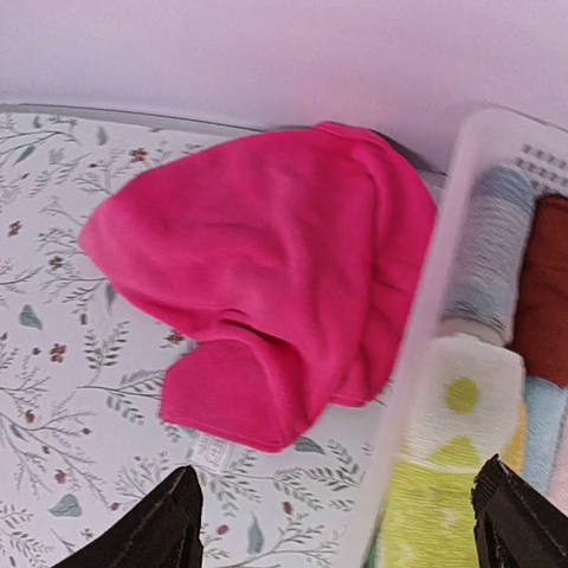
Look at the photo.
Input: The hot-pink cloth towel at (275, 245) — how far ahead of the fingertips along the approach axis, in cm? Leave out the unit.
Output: 20.2
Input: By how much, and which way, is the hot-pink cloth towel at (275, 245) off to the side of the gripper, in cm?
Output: 4.1 to the left
